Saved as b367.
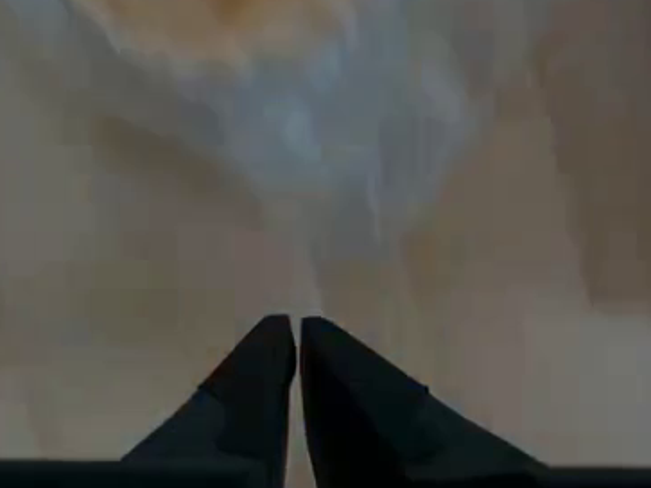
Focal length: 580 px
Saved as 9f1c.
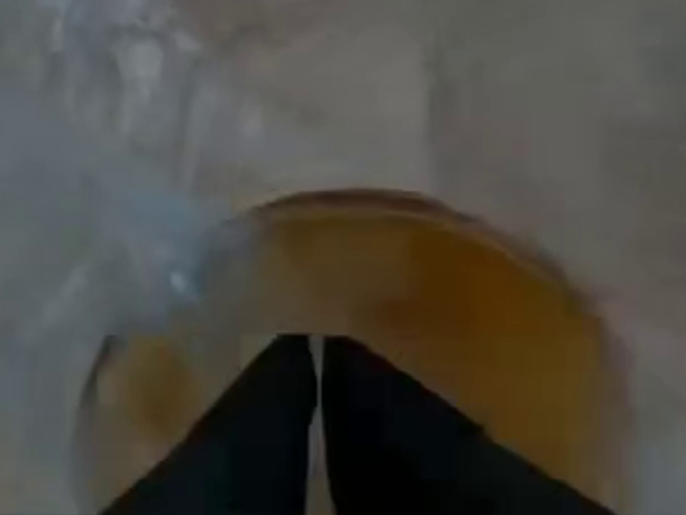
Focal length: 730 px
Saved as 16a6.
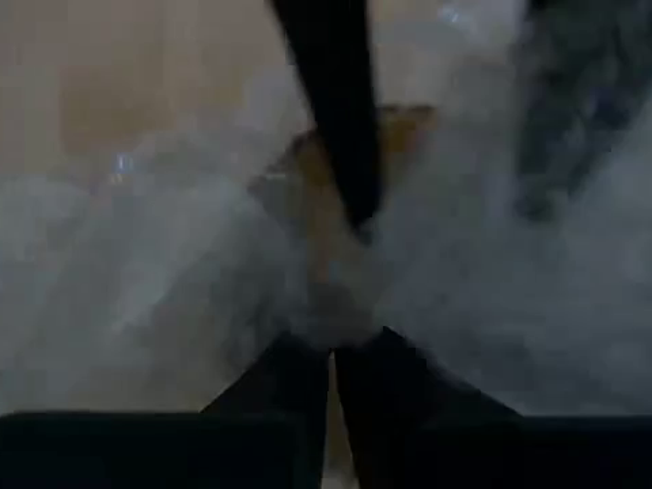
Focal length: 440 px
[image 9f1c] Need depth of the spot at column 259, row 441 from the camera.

around 6.9 cm

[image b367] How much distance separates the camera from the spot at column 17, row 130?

around 21.5 cm

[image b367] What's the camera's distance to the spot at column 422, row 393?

around 7.6 cm

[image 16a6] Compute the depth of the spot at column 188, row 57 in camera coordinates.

around 18.5 cm

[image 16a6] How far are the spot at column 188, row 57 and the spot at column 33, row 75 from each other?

around 6.2 cm

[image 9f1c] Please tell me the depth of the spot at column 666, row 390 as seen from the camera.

around 24.5 cm

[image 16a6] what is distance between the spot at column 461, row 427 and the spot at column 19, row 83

around 19.8 cm

